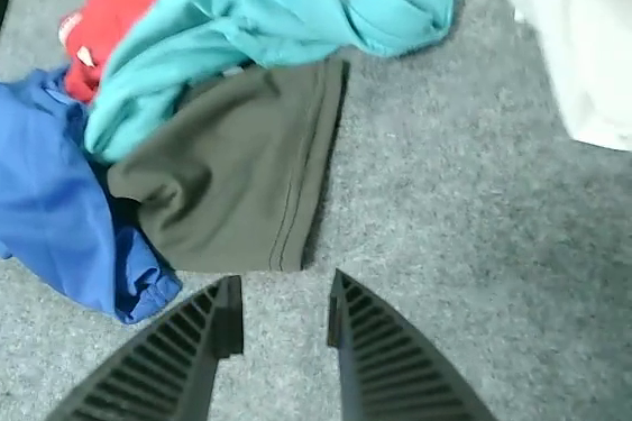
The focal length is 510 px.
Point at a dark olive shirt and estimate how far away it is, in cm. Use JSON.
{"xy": [234, 170], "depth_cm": 33.4}
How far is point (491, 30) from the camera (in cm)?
30.2
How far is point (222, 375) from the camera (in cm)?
30.4
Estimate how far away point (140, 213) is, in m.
0.348
